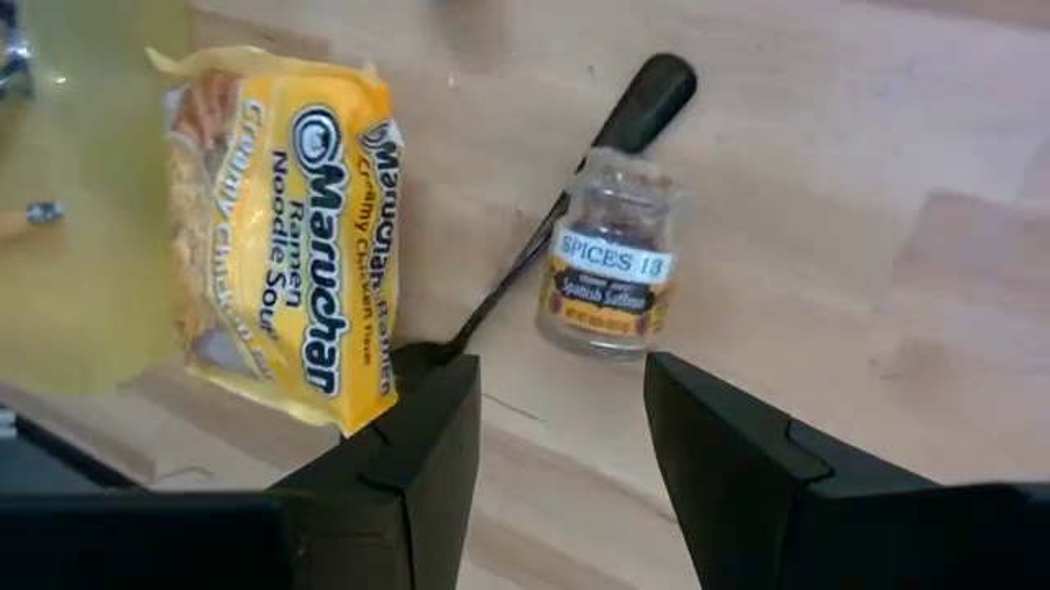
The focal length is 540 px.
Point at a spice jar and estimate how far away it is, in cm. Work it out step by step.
Position in the image: (607, 274)
Edge pixels: (590, 352), (635, 156)
Apparent size = sqrt((635 - 590)**2 + (352 - 156)**2) = 201 px
Real size ~ 6.2 cm
Distance from the camera = focal length * real size / apparent size = 540 * 6.2 / 201 = 16.7 cm
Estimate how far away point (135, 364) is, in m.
0.218
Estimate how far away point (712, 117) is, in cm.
17.0
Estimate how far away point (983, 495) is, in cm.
4.1
